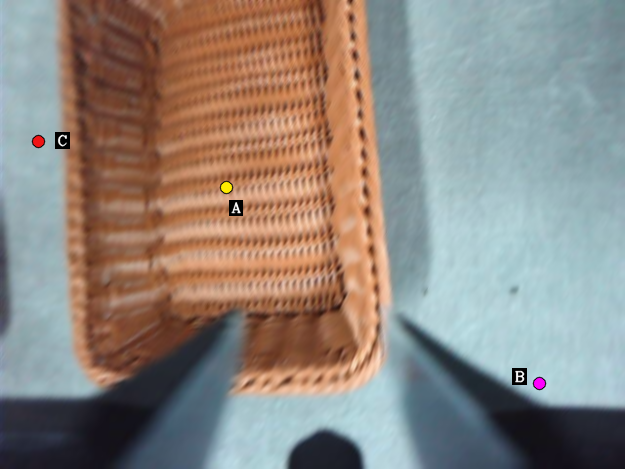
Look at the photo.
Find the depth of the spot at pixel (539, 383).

10.6 inches

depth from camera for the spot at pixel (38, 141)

13.9 inches

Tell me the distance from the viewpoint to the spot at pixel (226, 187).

12.0 inches

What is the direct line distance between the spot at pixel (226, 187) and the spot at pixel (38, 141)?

6.7 inches

